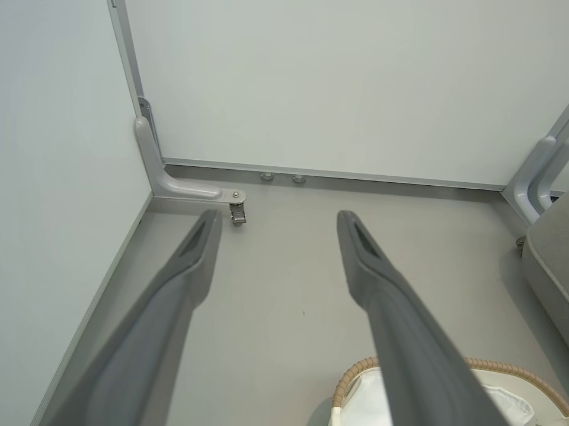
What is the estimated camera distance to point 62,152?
34.1cm

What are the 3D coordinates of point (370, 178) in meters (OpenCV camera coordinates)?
(0.232, -0.093, 0.783)

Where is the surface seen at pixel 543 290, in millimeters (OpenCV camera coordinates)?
(497, 150, 563)

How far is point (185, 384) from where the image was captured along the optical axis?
455mm

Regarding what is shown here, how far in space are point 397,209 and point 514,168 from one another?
0.313 m

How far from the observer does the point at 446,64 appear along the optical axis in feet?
1.897

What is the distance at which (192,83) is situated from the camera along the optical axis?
1.957 feet

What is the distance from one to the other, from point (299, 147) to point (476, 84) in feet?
1.304

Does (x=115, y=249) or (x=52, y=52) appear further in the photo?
(x=115, y=249)

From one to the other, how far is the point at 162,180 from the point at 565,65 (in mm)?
876

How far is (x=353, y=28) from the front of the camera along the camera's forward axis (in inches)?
20.86

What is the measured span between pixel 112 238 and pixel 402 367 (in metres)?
0.530

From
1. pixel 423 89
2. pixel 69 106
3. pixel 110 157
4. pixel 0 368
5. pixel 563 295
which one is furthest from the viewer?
pixel 423 89

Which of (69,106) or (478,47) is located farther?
(478,47)

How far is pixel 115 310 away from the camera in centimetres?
52.4

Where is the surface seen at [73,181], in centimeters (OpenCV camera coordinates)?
(-28.1, -4.2, 36.7)

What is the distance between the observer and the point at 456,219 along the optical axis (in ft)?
2.608

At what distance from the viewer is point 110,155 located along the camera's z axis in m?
0.453

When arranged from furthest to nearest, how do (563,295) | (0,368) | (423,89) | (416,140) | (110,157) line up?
(416,140)
(423,89)
(563,295)
(110,157)
(0,368)

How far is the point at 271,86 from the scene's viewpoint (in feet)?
1.980

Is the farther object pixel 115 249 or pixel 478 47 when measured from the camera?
pixel 478 47

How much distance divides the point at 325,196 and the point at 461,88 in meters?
0.394

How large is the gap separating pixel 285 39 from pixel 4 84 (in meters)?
0.452
